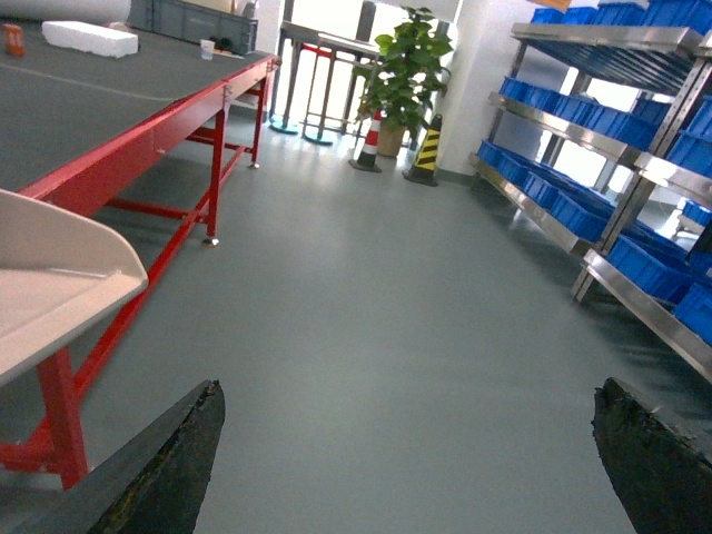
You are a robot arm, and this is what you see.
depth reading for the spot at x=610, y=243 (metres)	2.55
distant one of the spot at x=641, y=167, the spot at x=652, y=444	spot at x=641, y=167
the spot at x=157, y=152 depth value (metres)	1.16
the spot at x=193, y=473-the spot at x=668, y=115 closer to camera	spot at x=193, y=473
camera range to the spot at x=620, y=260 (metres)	2.31
